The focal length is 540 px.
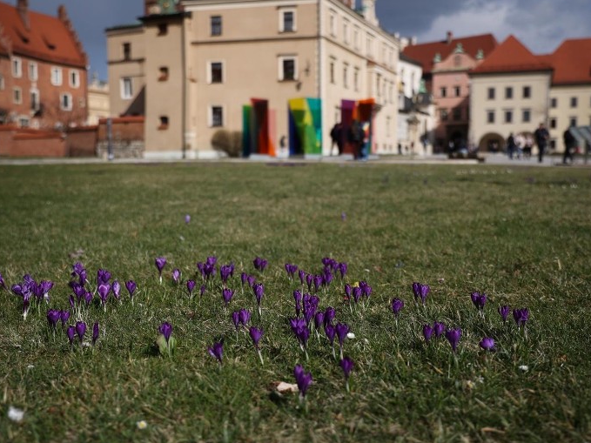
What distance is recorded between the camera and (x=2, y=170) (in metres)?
20.0

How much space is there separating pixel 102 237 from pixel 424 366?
14.5ft

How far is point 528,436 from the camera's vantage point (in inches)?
68.7

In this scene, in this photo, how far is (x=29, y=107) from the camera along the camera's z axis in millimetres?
73930

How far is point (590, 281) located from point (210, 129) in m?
43.8

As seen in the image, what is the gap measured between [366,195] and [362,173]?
303 inches

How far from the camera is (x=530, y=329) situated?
267 centimetres

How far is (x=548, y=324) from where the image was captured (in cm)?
276

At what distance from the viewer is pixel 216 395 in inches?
81.0

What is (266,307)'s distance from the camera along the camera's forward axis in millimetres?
3188

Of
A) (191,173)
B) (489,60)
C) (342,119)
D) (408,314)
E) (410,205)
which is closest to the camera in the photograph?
(408,314)

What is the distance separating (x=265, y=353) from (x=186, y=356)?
354 millimetres

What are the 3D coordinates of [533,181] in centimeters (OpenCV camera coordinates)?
(605, -102, 1351)

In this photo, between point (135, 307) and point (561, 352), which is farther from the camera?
point (135, 307)

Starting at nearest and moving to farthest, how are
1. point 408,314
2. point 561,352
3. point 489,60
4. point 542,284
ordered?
point 561,352 < point 408,314 < point 542,284 < point 489,60

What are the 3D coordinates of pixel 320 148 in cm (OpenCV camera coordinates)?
(198, -570, 4197)

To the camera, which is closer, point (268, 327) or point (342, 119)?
point (268, 327)

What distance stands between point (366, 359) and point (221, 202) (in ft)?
23.5

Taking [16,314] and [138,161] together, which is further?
[138,161]

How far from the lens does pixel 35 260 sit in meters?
4.69

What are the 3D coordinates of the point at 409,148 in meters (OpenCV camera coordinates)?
(15.15, -9.71, 71.12)

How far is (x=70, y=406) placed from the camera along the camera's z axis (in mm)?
2000

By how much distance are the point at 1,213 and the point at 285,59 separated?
129ft
